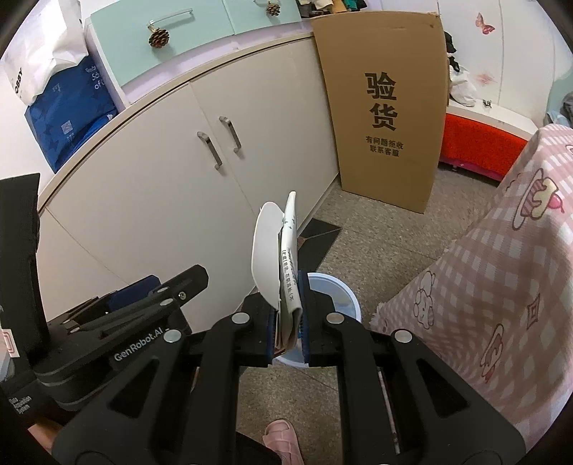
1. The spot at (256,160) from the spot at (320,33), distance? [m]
0.497 m
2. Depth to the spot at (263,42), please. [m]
0.555 m
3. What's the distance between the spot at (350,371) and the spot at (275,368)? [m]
0.730 m
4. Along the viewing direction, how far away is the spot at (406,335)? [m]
0.065 m
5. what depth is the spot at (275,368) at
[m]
0.621 m
